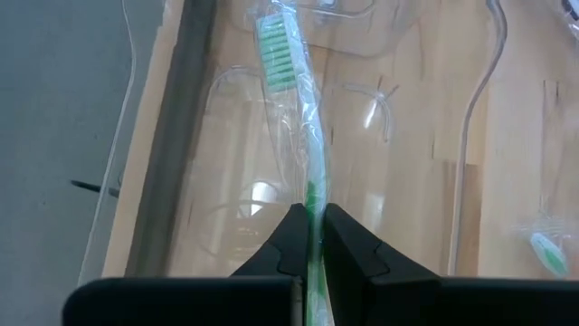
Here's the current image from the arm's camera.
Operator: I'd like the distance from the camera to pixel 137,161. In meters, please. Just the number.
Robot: 0.220
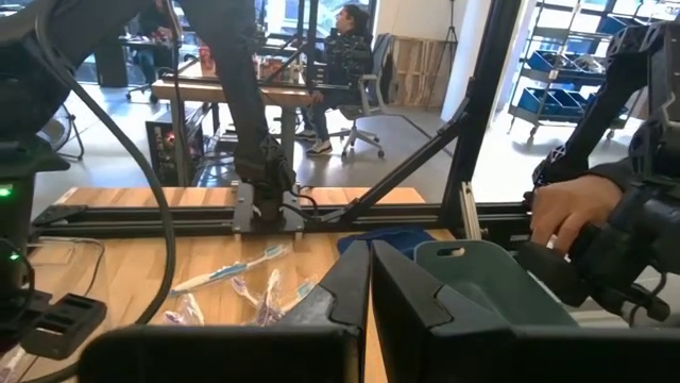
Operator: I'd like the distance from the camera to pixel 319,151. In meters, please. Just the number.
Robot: 3.343
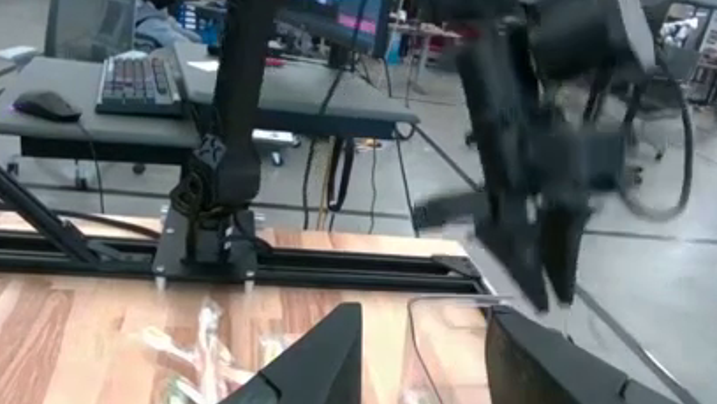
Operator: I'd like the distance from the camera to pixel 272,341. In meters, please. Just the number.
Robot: 0.625
